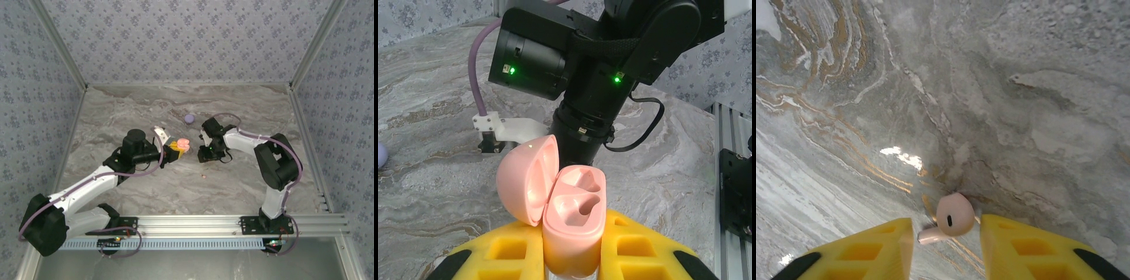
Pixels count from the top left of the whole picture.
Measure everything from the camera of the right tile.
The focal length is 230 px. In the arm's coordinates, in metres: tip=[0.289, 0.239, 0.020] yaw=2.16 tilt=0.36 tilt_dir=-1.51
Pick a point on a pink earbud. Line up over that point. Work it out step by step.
Pink earbud: pixel (954, 215)
Where the gripper would land: (946, 226)
Offset right in the picture ≈ 0.005 m
Offset up in the picture ≈ 0.009 m
Picture right, in the arm's axes = (cos(yaw), sin(yaw)) = (cos(2.16), sin(2.16)) = (-0.556, 0.831)
Picture up, in the arm's axes = (-sin(yaw), cos(yaw)) = (-0.831, -0.556)
Move = offset right × picture right + offset up × picture up = 0.005 × (-0.556, 0.831) + 0.009 × (-0.831, -0.556) = (-0.010, -0.001) m
Target = tip + move = (0.289, 0.239) + (-0.010, -0.001) = (0.279, 0.238) m
Distance to move = √((-0.010)² + (-0.001)²) = 0.010 m
Lined up already (within 0.02 m)? 0.010 < 0.02, so yes
